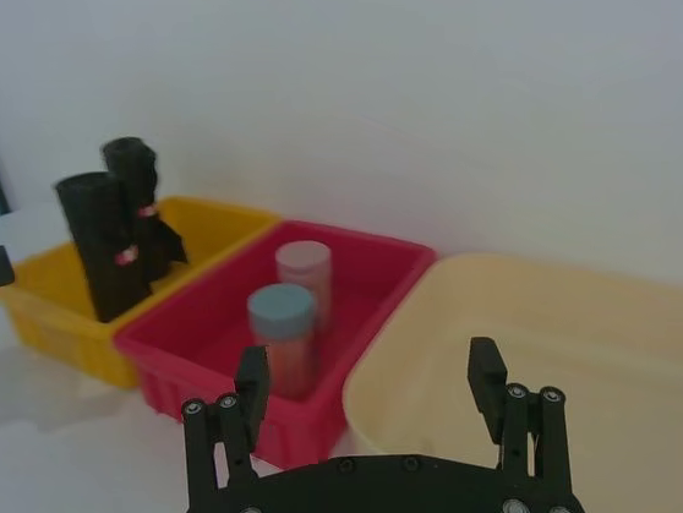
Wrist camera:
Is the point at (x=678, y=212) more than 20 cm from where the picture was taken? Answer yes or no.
Yes.

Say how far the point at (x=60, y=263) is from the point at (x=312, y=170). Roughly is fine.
~28 cm.

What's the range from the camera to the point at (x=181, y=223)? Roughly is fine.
~62 cm.

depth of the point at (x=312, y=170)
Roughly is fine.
~52 cm.

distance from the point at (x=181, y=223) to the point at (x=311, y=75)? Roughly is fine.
~27 cm.

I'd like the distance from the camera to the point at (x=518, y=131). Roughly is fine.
~39 cm.

